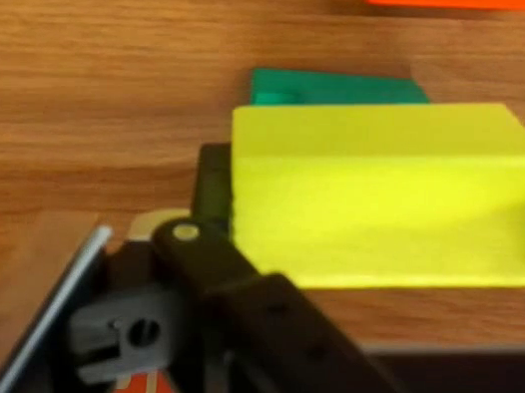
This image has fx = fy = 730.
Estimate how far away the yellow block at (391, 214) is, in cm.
15.2
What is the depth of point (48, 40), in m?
0.258
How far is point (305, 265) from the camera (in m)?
0.147
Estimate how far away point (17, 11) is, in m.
0.254
